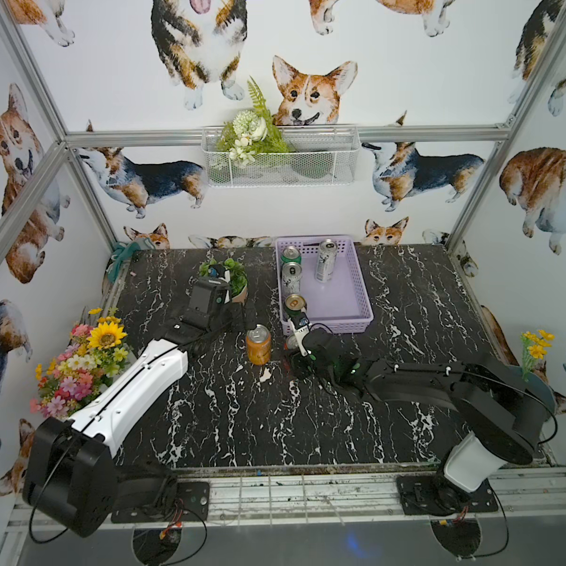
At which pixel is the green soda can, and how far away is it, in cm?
(290, 253), 107.4 cm
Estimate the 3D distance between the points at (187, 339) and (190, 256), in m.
0.691
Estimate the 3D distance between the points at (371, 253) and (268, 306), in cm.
42.9
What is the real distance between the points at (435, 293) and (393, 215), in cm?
28.8
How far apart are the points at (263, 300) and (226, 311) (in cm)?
37.0
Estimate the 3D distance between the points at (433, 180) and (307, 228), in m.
0.422
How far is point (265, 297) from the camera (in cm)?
111.0
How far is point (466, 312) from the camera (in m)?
1.076
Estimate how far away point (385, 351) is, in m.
0.987
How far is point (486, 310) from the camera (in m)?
1.109
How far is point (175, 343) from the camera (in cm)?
56.2
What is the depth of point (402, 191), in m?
1.118
